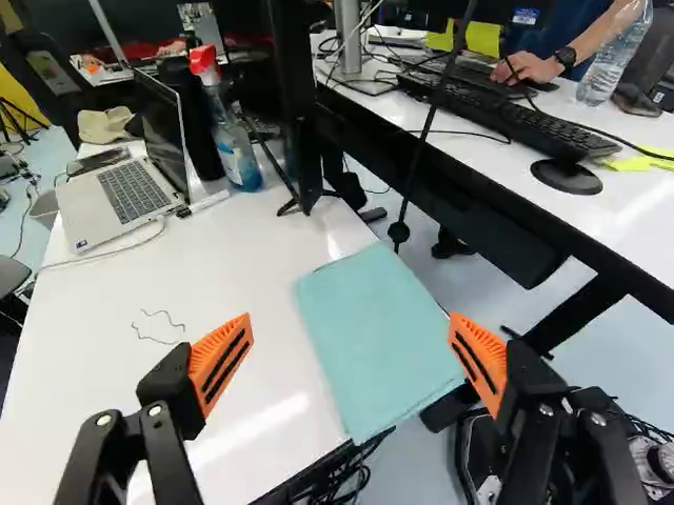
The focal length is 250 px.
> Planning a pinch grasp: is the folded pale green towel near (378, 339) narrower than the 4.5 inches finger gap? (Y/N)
N
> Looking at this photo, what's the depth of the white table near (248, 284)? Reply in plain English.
The depth is 16.6 inches.
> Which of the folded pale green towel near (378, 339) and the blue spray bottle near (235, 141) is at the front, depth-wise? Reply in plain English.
Looks like the folded pale green towel.
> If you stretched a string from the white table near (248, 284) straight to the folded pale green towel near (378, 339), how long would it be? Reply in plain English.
The distance is about 9.1 inches.
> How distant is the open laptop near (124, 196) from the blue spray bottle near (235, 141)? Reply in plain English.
It's about 11.6 inches.
